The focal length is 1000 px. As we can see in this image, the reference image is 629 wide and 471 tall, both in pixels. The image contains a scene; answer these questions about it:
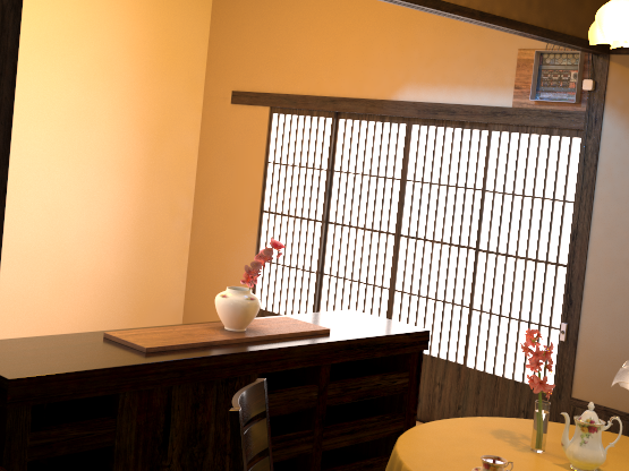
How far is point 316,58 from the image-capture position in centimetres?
736

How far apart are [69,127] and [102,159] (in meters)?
0.39

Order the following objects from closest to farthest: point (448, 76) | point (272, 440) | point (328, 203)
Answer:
point (272, 440), point (448, 76), point (328, 203)

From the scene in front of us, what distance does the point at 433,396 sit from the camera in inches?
265

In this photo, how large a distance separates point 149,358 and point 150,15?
4.72 metres

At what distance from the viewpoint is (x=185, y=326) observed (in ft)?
13.4

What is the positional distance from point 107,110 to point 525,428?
4.48 m

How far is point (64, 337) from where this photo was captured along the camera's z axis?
3.75 metres

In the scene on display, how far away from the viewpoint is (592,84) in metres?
5.84

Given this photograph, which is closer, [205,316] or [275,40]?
[275,40]

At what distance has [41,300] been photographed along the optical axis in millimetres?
7385

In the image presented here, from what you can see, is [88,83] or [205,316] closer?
[88,83]

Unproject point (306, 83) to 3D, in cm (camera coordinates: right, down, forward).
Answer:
(-6, -114, 743)

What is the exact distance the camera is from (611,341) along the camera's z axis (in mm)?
5831

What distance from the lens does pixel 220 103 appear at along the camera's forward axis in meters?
8.09

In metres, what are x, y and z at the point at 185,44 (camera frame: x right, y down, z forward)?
(-1.04, -1.54, 8.01)

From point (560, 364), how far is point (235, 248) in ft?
9.55

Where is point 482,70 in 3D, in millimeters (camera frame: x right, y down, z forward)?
(1064, -1049, 6390)

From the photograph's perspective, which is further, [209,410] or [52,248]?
[52,248]

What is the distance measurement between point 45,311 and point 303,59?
8.81ft

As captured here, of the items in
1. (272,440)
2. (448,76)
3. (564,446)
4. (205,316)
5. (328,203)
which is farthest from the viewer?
(205,316)

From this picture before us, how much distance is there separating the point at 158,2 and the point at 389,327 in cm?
414

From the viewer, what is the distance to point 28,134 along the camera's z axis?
7100 mm
